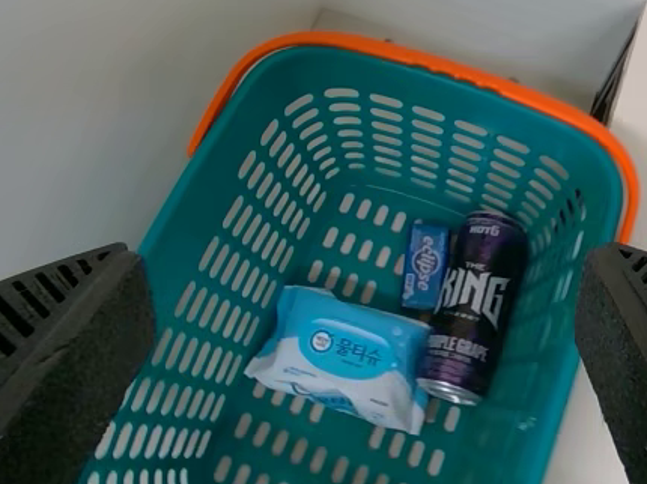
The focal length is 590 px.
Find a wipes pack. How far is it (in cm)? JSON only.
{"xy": [343, 358], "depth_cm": 47.0}
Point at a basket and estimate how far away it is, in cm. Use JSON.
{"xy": [527, 460], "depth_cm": 30.6}
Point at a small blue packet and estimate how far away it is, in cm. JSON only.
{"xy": [425, 265], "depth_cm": 51.6}
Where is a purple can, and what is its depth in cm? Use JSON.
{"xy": [477, 305], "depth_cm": 46.6}
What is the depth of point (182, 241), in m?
0.37
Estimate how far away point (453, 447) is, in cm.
48.8
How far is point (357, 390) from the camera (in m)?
0.46
